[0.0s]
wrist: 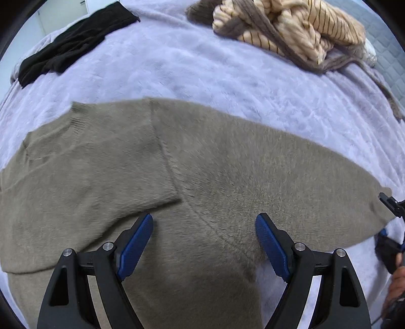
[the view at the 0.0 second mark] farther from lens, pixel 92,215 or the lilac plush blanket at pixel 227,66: The lilac plush blanket at pixel 227,66.
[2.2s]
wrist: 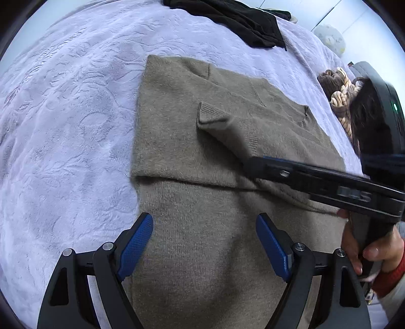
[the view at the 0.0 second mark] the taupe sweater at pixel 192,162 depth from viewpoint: 14.0 centimeters.
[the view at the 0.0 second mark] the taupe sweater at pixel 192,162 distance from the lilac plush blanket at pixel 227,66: 17.9 centimeters.
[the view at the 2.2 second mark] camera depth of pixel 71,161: 11.2 centimeters.
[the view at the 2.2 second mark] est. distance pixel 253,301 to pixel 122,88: 29.1 centimeters.
